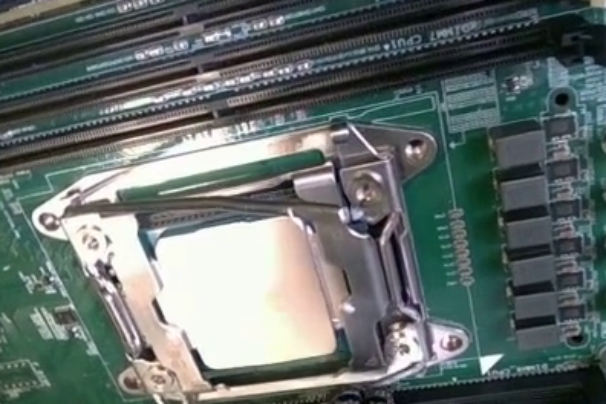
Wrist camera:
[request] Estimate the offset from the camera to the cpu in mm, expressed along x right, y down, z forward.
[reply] (-17, 16, 151)
